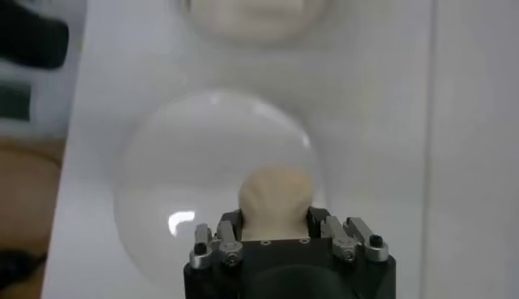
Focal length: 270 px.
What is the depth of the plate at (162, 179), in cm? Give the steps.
Physical span ≈ 30.8 cm
Edge pixels: (119, 236), (287, 115)
Span in pixels = √((287 - 119)² + (236 - 115)²) = 207 px
Depth = focal length · physical span / span in pixels = 270 · 30.8 / 207 = 40.2 cm
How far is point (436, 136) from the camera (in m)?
0.499
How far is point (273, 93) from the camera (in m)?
0.448
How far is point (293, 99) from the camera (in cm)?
45.4
